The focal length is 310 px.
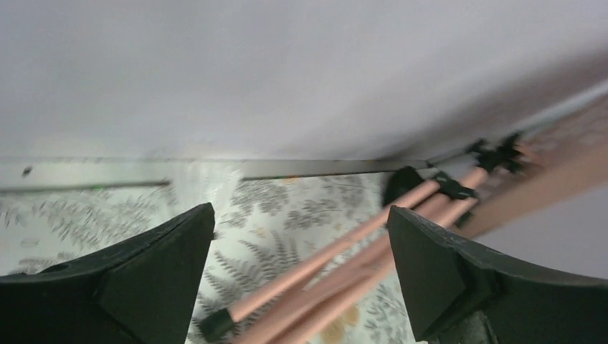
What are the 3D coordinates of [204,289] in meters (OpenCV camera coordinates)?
(-0.086, 0.098, 0.261)

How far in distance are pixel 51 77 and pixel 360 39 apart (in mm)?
159

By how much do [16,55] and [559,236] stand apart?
2.695 feet

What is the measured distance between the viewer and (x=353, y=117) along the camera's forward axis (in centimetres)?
31.5

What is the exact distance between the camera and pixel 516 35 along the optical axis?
0.231m

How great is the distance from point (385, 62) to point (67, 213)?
9.73 inches

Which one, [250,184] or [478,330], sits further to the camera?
[250,184]

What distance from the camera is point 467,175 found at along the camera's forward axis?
1.314 feet

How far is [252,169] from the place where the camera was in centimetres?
35.4

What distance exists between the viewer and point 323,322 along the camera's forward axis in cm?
25.9

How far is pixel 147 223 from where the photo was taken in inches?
9.74

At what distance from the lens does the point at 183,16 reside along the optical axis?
130 mm

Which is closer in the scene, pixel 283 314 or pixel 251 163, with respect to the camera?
pixel 283 314

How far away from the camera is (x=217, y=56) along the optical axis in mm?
161

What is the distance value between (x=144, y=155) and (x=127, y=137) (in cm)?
4.2

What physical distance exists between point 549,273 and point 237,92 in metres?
0.186

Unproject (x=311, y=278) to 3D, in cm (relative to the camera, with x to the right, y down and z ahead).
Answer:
(0.6, 9.7, 28.9)

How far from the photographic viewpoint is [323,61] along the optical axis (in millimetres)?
194

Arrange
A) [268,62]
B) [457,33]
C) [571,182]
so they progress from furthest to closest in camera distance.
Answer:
[571,182] > [457,33] > [268,62]

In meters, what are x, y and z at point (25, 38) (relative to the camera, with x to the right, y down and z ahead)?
(-0.109, -0.053, 0.119)

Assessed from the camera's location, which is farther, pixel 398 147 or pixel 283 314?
pixel 398 147

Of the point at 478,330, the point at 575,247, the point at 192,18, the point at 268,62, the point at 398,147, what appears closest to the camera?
the point at 478,330

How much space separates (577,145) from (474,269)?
443 mm
